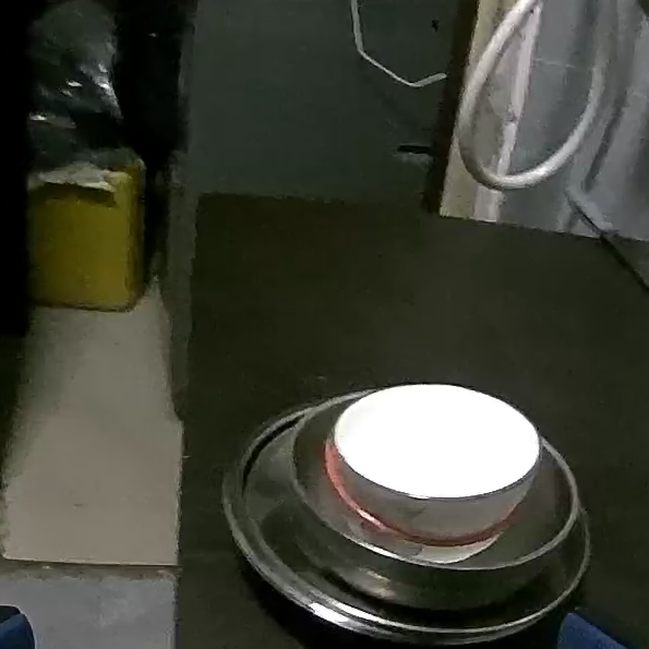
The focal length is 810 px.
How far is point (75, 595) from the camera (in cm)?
124.1
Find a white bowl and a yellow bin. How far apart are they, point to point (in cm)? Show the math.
White bowl: at (429, 460), depth ≈ 31.3 cm
Yellow bin: at (83, 235), depth ≈ 180.1 cm
Offset across the image ≈ 68.8 cm
Depth offset = 180.1 − 31.3 = 148.8 cm
Total distance = √(offset across the image² + depth offset²) = √(68.8² + 148.8²) = 163.9 cm
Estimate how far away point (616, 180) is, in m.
0.857
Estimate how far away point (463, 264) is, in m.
0.664
